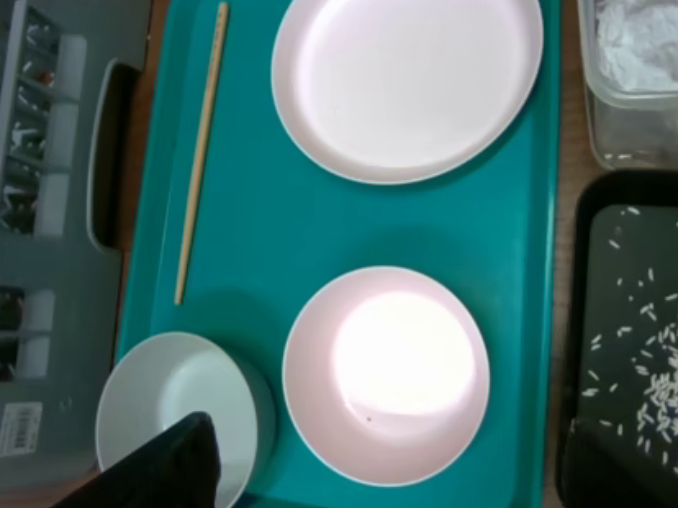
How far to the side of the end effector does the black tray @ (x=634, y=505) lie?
Roughly 3.2 cm right.

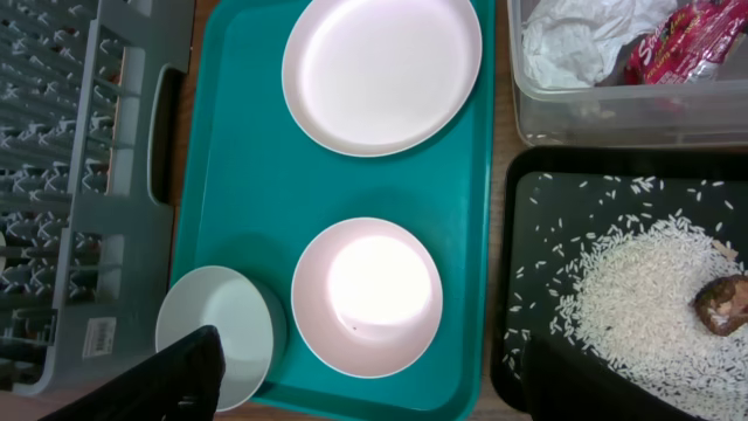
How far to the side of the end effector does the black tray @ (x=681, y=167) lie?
Roughly 22.5 cm right.

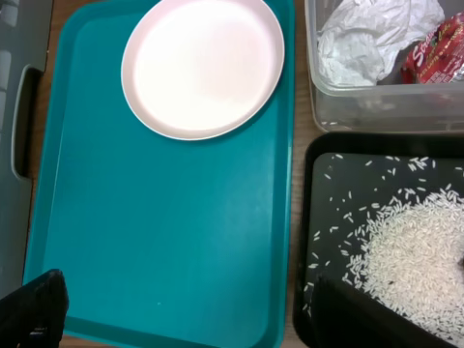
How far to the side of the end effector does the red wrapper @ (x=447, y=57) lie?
Roughly 23.2 cm right.

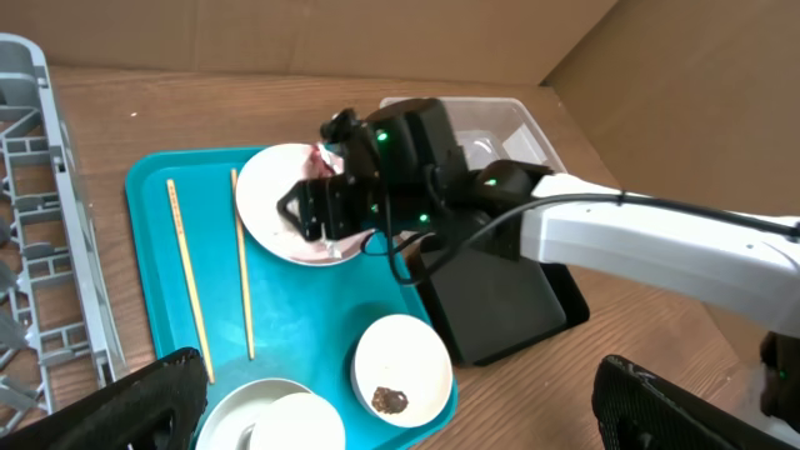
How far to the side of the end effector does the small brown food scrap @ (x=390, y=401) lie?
Roughly 1.2 cm left.

